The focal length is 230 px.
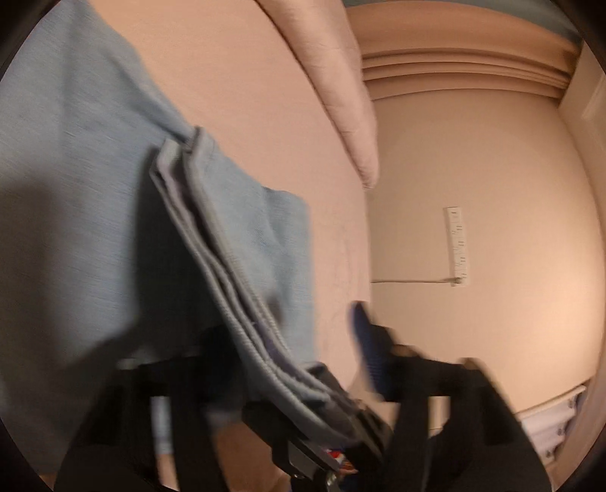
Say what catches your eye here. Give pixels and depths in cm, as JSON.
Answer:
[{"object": "pink bed", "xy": [265, 94], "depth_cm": 22.6}, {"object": "power strip", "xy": [456, 246], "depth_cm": 101.0}, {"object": "pink duvet roll", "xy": [341, 75], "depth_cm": 36.1}]

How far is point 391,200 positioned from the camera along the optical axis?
114.3cm

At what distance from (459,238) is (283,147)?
110.9 cm

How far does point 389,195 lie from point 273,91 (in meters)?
1.03

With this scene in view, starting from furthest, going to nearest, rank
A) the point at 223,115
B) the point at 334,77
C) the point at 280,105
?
the point at 334,77
the point at 280,105
the point at 223,115

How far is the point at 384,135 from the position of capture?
1.16m

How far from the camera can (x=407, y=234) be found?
111.0 cm

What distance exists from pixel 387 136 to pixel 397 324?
1032 mm

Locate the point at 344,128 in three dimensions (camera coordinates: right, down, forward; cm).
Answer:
(9.6, -27.7, 48.6)

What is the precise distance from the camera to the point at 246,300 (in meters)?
0.08

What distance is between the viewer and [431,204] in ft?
3.50

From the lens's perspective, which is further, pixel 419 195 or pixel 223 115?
pixel 419 195

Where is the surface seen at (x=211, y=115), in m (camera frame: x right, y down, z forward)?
(-0.072, -0.104, 0.152)

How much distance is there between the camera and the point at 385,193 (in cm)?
115.7

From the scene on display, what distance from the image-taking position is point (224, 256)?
3.35 inches

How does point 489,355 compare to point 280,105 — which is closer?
point 280,105

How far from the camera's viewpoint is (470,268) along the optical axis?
0.97m

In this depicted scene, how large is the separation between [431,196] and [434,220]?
125mm
